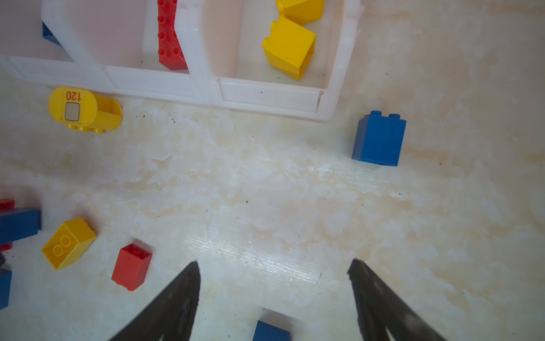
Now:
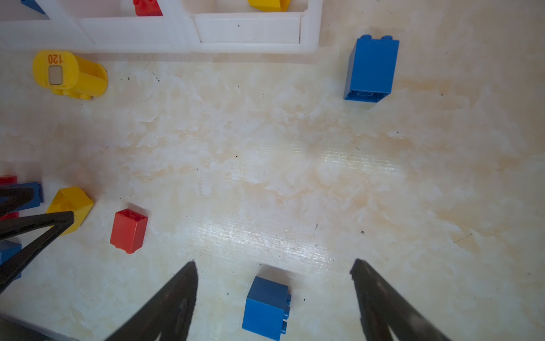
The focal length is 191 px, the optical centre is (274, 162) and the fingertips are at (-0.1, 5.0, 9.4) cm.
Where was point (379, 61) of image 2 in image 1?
[387, 137]
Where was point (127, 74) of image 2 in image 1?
[142, 111]
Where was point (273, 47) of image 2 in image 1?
[291, 112]
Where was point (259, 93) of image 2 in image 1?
[272, 145]
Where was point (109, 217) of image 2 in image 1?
[111, 251]
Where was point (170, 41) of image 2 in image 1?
[193, 95]
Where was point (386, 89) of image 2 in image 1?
[393, 162]
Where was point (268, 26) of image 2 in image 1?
[288, 96]
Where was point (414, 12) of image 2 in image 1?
[418, 89]
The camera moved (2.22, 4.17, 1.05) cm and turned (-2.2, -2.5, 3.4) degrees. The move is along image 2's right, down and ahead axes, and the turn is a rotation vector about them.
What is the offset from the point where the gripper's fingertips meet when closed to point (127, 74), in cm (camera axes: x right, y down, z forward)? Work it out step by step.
In image 1: (142, 111)
Lens distortion: small
Without the rotation = (142, 111) rotated by (2.2, 2.5, -3.4) degrees = (150, 112)
Shift in y = 112 - 74 = 38 px
Pixels from centre = 112 - 162 = -50 px
Depth = (focal length × move down - pixels from centre × move ahead) / shift = (191 × 4.17 - (-50) × 1.05) / 38 = (796.47 - (-52.5)) / 38 = 848.97 / 38 = 22.3 cm
Right of the camera ≈ -17.3 cm
Down from the camera ≈ -9.7 cm
From the fingertips = (right, down, depth) - fingertips = (-17.3, -9.7, 22.3) - (-0.1, 5.0, 9.4) = (-17.2, -14.7, 12.9) cm
If I closed now, would that point be between the fingertips? no
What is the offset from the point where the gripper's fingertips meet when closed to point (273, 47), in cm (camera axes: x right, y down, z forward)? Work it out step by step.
In image 1: (291, 112)
Lens distortion: small, but non-square pixels can throw off triangulation
Depth by eye ≈ 16.7 cm
Right of the camera ≈ -0.1 cm
Down from the camera ≈ -9.4 cm
From the fingertips = (right, down, depth) - fingertips = (-0.1, -9.4, 16.7) - (-0.1, 5.0, 9.4) = (0.0, -14.4, 7.3) cm
If I closed now, would that point be between the fingertips? no
